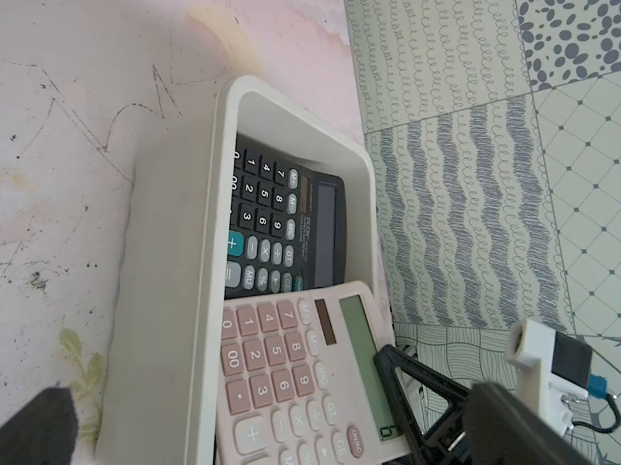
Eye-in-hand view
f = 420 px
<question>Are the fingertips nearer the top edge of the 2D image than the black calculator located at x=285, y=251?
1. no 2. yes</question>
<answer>1. no</answer>
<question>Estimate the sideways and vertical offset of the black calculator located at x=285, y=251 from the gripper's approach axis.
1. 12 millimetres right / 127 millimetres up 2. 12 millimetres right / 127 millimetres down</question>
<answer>2. 12 millimetres right / 127 millimetres down</answer>
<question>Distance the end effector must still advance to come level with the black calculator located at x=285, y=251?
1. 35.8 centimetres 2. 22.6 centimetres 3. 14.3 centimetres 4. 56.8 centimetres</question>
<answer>2. 22.6 centimetres</answer>
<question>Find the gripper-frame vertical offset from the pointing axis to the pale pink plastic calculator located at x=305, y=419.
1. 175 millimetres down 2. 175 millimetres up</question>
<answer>1. 175 millimetres down</answer>
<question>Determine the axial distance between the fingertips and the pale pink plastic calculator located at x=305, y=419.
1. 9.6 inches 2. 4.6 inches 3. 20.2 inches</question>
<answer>2. 4.6 inches</answer>
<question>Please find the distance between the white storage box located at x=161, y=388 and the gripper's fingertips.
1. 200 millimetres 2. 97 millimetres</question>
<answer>1. 200 millimetres</answer>
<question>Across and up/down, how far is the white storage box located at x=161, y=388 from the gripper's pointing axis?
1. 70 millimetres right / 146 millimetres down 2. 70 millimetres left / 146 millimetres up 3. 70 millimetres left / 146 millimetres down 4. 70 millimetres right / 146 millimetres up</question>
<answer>3. 70 millimetres left / 146 millimetres down</answer>
